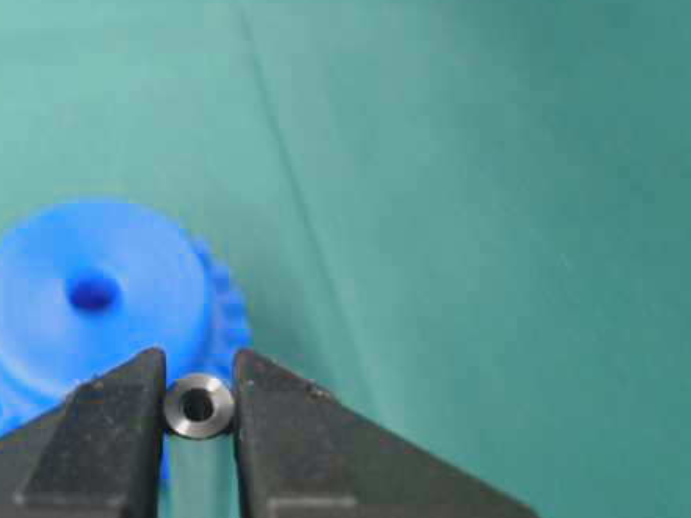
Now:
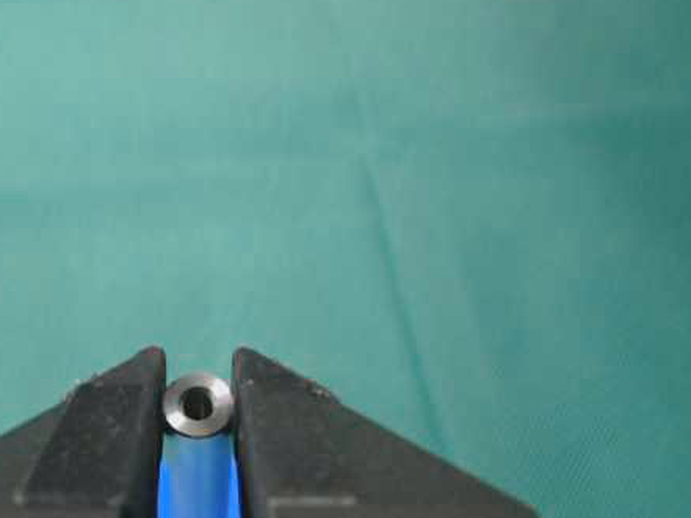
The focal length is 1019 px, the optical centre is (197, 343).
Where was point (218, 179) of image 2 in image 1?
[109, 24]
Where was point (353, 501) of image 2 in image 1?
on the gripper
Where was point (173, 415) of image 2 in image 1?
moved
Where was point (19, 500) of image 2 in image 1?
on the gripper
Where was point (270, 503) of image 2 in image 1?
on the gripper
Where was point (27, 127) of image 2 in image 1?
out of view
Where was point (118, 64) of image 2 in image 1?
out of view
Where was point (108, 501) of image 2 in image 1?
on the gripper
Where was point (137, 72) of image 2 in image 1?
out of view
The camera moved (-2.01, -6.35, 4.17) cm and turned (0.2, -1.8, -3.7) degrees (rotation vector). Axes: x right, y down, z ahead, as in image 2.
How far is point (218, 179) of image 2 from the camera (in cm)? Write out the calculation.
Match in image 1: (109, 24)
Lens distortion: small
With the camera's turn undone = (109, 24) rotated by (-0.2, 1.8, 3.7) degrees = (162, 25)
Shift in y = 25 - 179 = -154 px
Pixels from centre = 25 - 343 = -318 px
Depth = (focal length × move down - pixels from centre × move ahead) / shift = (1019 × (-6.35) - (-318) × 4.17) / (-154) = (-6470.65 - (-1326.06)) / (-154) = -5144.59 / (-154) = 33.4 cm
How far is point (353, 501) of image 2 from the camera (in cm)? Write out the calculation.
Match in image 1: it moves with the camera, so can't triangulate
Estimated depth ≈ 9.7 cm
